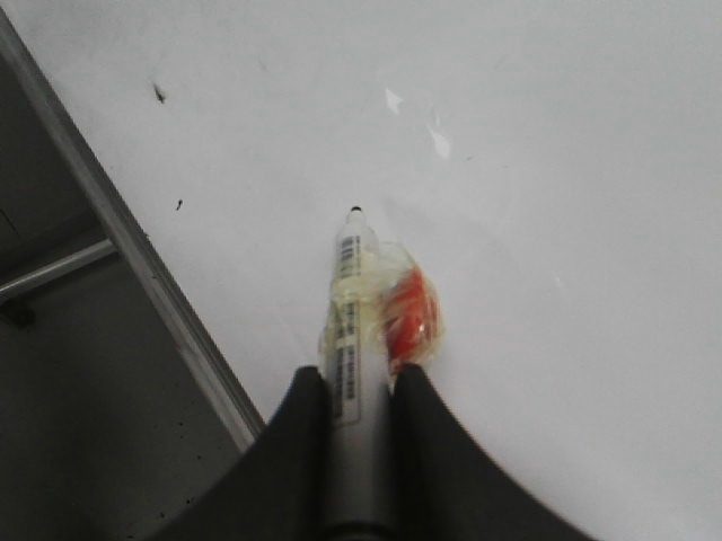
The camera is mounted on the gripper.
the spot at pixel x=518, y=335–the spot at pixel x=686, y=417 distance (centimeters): 5.3
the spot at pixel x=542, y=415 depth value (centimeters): 18.5
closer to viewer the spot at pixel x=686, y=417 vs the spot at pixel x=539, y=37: spot at pixel x=686, y=417
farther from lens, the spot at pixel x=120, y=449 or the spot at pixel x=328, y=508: spot at pixel x=120, y=449
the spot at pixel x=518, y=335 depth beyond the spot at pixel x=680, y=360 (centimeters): 2.6
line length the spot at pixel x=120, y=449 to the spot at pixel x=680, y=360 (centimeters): 112.5
